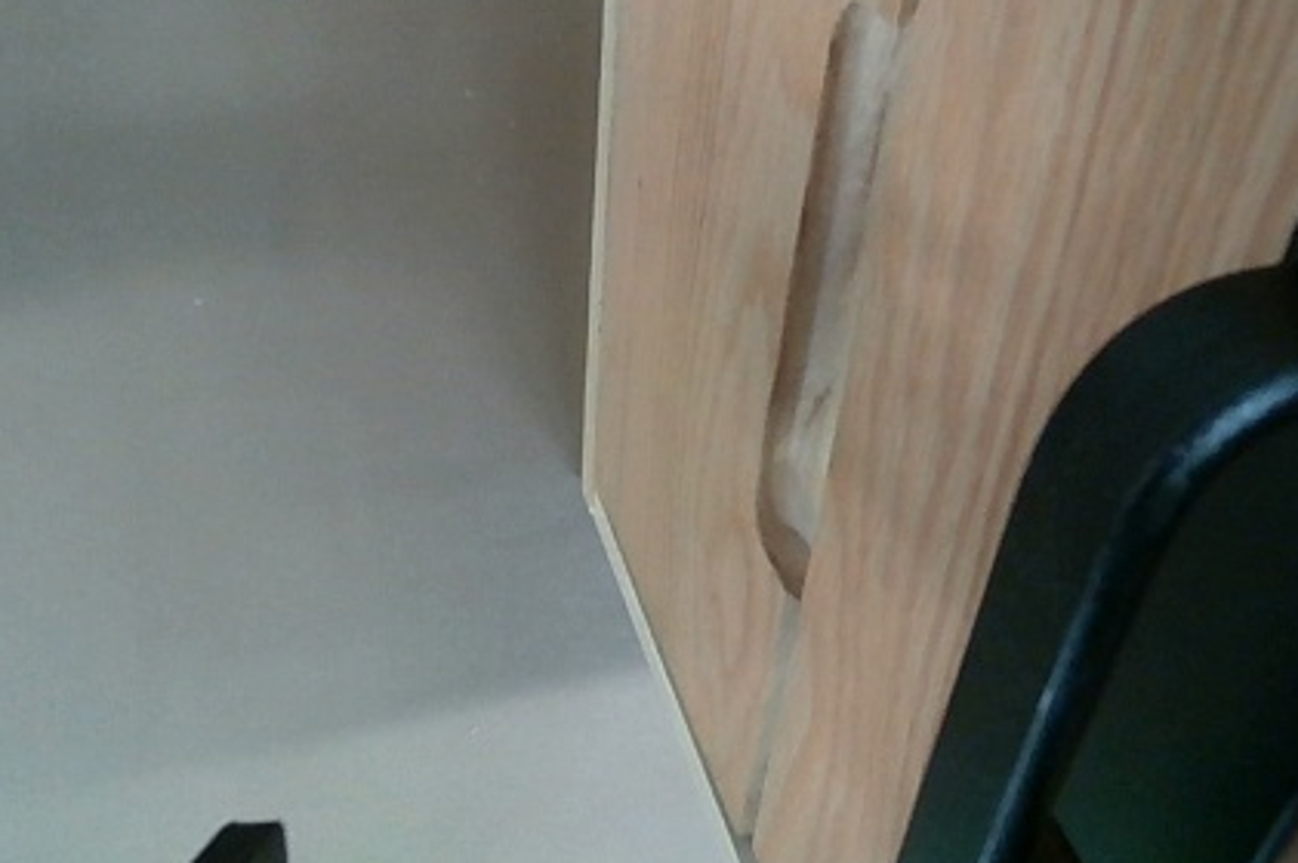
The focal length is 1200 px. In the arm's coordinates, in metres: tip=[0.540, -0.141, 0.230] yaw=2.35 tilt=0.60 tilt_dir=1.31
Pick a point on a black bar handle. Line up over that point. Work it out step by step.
Black bar handle: at (1114, 534)
Going straight down, the gripper lands at: (398, 99)
Gap right in the image ≈ 0.035 m
Gap up in the image ≈ 0.072 m (as if seen from straight overhead; perspective puts the point's pixel below the landing spot)
Image right, in the arm's axes = (cos(yaw), sin(yaw)) = (cos(2.35), sin(2.35)) = (-0.703, 0.711)
Image up, in the arm's axes = (-sin(yaw), cos(yaw)) = (-0.711, -0.703)
Move = gap right × image right + gap up × image up = 0.035 × (-0.703, 0.711) + 0.072 × (-0.711, -0.703) = (-0.076, -0.026) m
Target = tip + move = (0.540, -0.141) + (-0.076, -0.026) = (0.464, -0.167) m
Distance to move = √((-0.076)² + (-0.026)²) = 0.080 m
Already lined up (within 0.02 m)? 0.080 ≥ 0.02, so no
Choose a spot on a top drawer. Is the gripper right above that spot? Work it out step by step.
Top drawer: at (1176, 10)
Going straight down, the gripper lands at: (398, 99)
Gap right in the image ≈ 0.073 m
Gap up in the image ≈ 0.094 m
Image right, in the arm's axes = (cos(yaw), sin(yaw)) = (cos(2.35), sin(2.35)) = (-0.703, 0.711)
Image up, in the arm's axes = (-sin(yaw), cos(yaw)) = (-0.711, -0.703)
Move = gap right × image right + gap up × image up = 0.073 × (-0.703, 0.711) + 0.094 × (-0.711, -0.703) = (-0.118, -0.014) m
Target = tip + move = (0.540, -0.141) + (-0.118, -0.014) = (0.422, -0.155) m
Distance to move = √((-0.118)² + (-0.014)²) = 0.119 m
Lined up (within 0.02 m)? 0.119 ≥ 0.02, so no
